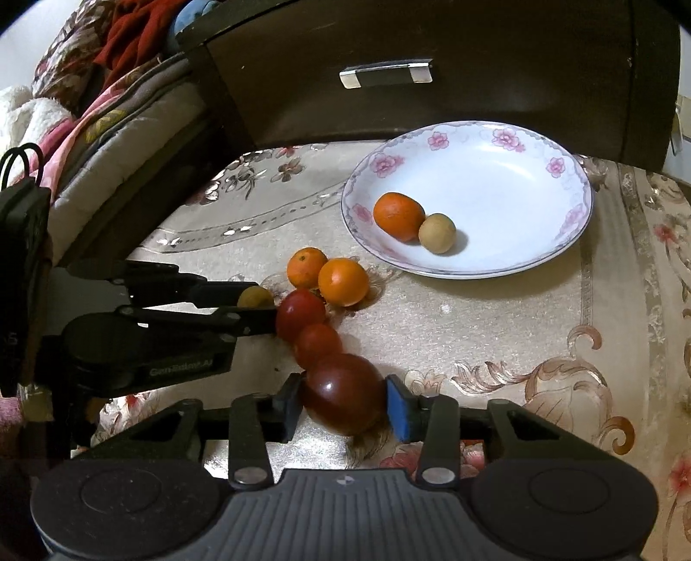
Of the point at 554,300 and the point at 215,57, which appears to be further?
the point at 215,57

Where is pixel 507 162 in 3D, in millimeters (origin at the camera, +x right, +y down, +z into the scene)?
(135, -120, 227)

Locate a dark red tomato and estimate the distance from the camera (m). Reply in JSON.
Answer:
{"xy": [342, 398], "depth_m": 0.123}

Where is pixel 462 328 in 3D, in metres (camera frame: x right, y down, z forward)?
(0.066, 0.014, 0.176)

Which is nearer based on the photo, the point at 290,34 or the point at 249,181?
the point at 290,34

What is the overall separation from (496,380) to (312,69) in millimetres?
336

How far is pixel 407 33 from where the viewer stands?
0.662 ft

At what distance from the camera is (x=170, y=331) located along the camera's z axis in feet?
0.458

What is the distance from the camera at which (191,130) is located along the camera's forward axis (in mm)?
386

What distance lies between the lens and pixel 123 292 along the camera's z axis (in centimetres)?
14.8

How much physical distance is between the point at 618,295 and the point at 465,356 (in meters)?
0.111

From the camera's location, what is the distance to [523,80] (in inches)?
7.52

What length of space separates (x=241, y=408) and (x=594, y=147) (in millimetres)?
328

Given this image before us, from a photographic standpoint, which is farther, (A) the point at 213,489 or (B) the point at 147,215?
(B) the point at 147,215

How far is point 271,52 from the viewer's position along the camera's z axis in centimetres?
26.5

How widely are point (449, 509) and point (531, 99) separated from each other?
30.1 cm

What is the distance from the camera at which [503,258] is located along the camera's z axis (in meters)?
0.183

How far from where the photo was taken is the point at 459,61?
206 mm
